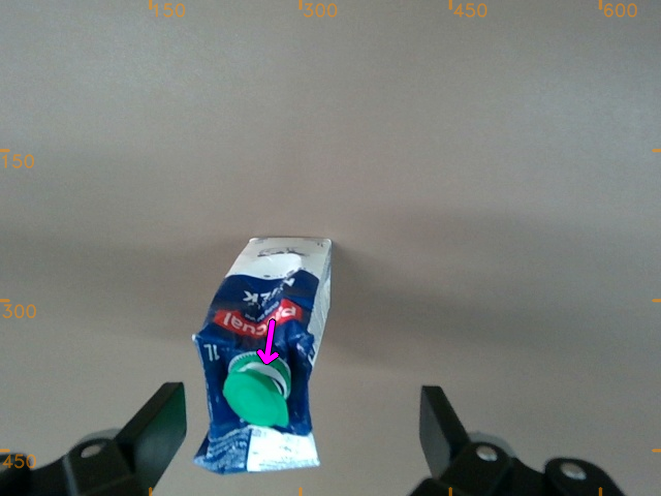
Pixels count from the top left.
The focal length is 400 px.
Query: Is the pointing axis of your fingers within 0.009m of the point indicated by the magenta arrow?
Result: No
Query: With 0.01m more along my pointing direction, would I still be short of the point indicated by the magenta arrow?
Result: Yes
